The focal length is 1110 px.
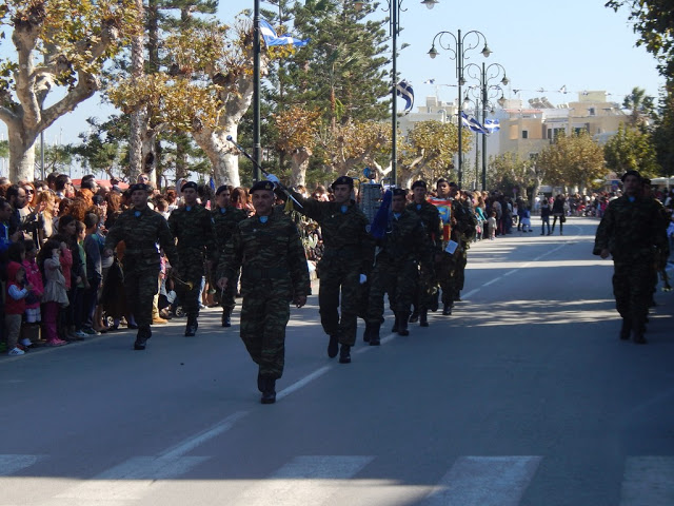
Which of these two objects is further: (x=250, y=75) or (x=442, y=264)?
(x=250, y=75)

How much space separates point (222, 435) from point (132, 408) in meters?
1.41

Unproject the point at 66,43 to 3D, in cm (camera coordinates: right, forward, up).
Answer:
(-550, 2255, 426)

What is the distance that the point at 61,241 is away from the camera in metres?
13.6

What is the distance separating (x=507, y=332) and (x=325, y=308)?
11.4ft

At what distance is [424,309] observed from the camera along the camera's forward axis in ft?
49.3

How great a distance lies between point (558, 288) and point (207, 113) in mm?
15424

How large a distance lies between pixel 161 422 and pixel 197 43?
87.6 ft

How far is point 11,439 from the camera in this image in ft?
26.1

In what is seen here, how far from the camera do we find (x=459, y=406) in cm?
900

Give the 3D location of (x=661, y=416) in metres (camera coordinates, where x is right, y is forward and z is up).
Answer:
(2.51, 8.57, -1.27)

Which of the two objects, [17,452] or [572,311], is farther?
[572,311]

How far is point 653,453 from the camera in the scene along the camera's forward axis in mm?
7305

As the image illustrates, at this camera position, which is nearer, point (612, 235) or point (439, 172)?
point (612, 235)

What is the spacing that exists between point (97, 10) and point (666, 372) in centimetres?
1569

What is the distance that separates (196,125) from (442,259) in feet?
62.6

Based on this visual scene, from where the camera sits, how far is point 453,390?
32.1 ft

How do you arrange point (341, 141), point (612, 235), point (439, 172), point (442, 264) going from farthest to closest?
point (439, 172)
point (341, 141)
point (442, 264)
point (612, 235)

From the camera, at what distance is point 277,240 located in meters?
9.51

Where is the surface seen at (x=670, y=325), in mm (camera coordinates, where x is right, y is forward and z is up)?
(4515, 15000, -977)

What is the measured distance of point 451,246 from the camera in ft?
51.5

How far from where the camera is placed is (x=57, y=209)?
1455 cm

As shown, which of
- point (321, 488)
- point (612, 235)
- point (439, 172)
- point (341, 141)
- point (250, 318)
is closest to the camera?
point (321, 488)
